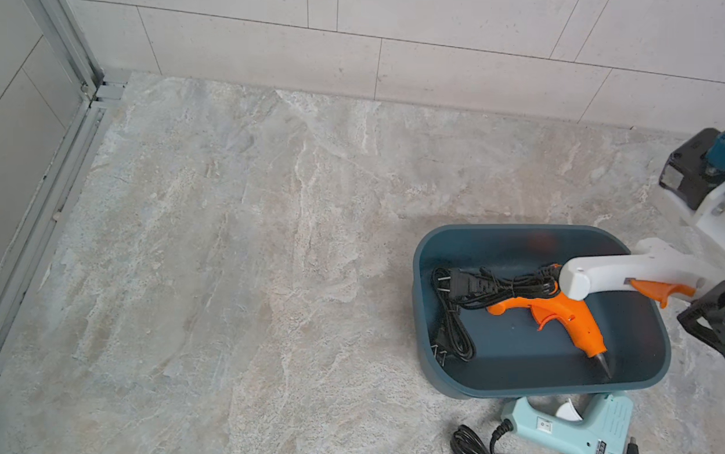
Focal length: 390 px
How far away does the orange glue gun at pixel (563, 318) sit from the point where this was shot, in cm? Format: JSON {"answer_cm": 40.4}
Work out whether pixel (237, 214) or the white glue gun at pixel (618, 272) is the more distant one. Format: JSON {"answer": "pixel (237, 214)"}
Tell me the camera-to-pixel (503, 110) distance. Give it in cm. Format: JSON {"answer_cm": 60.8}
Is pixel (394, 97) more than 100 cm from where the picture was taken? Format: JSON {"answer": false}
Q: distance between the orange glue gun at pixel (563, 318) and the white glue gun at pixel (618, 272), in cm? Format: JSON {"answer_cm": 12.1}
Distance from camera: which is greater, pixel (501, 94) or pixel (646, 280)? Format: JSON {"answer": "pixel (501, 94)"}
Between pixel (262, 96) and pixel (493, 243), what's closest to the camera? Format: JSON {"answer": "pixel (493, 243)"}
